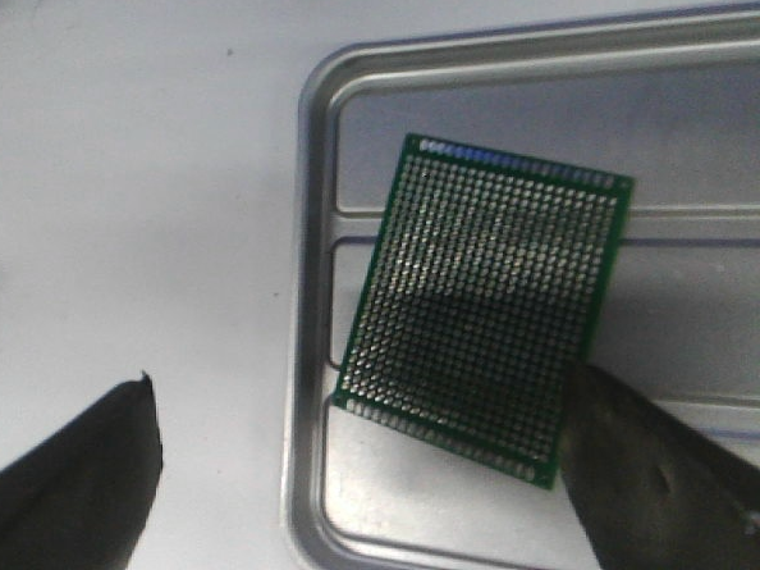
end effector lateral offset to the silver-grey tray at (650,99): Right by 7.3 centimeters.
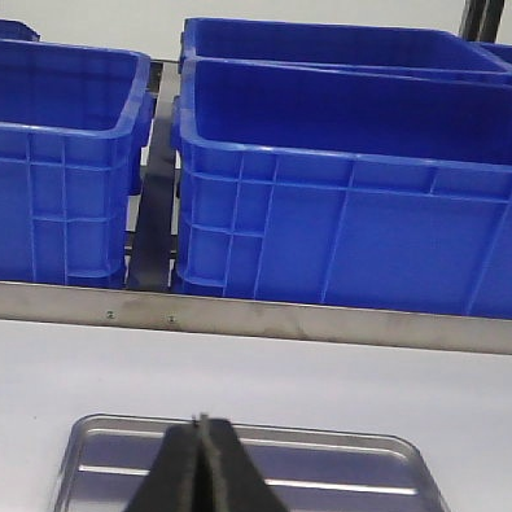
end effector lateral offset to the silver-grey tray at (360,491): Right by 10.5 centimeters.
